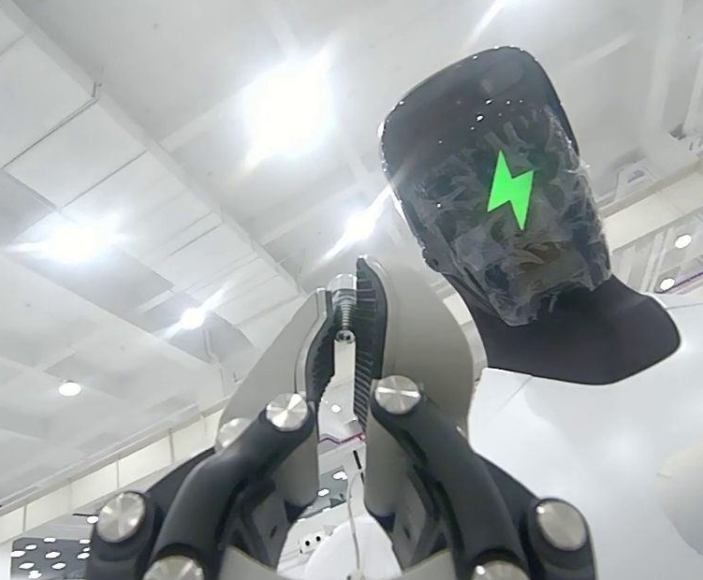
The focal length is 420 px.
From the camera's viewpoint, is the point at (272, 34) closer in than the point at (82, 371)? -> Yes.
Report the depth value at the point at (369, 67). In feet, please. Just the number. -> 8.7
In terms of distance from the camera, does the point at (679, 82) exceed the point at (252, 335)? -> No.
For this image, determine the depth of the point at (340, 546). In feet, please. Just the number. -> 1.2
